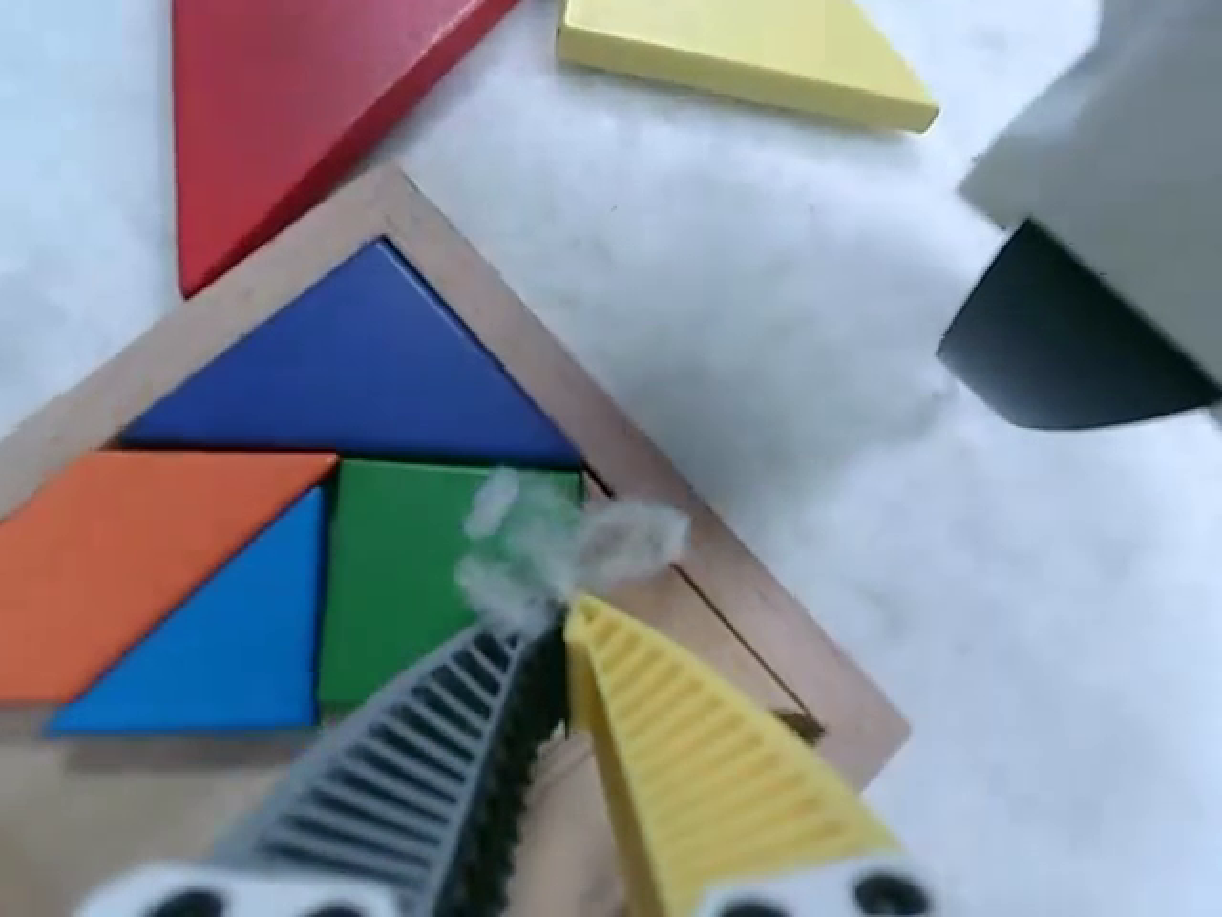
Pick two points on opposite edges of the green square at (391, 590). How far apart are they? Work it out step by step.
True size ≈ 1.9 cm
Edge pixels: (327, 585), (462, 597)
Size in pixels = √((462 - 327)² + (597 - 585)²) = 136 px
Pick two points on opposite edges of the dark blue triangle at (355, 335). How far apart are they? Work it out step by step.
True size ≈ 3.2 cm
Edge pixels: (350, 453), (360, 251)
Size in pixels = √((360 - 350)² + (453 - 251)²) = 202 px
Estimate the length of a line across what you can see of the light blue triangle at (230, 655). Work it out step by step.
True size ≈ 2.3 cm
Edge pixels: (183, 602), (294, 726)
Size in pixels = √((294 - 183)² + (726 - 602)²) = 166 px
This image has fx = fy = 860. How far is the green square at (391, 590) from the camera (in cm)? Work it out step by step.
Distance from the camera = focal length × true size / size in pixels = 860 × 1.9 / 136 = 12.0 cm
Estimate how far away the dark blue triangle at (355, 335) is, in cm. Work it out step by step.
Distance from the camera = focal length × true size / size in pixels = 860 × 3.2 / 202 = 13.6 cm
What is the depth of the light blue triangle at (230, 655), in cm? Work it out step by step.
Distance from the camera = focal length × true size / size in pixels = 860 × 2.3 / 166 = 11.9 cm
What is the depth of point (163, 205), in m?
0.144
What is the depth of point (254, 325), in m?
0.131
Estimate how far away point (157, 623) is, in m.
0.120
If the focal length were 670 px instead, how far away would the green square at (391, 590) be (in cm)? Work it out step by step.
Distance from the camera = focal length × true size / size in pixels = 670 × 1.9 / 136 = 9.4 cm
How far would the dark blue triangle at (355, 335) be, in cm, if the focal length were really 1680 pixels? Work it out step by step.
Distance from the camera = focal length × true size / size in pixels = 1680 × 3.2 / 202 = 26.6 cm
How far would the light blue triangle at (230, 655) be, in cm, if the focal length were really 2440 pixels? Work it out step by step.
Distance from the camera = focal length × true size / size in pixels = 2440 × 2.3 / 166 = 33.8 cm
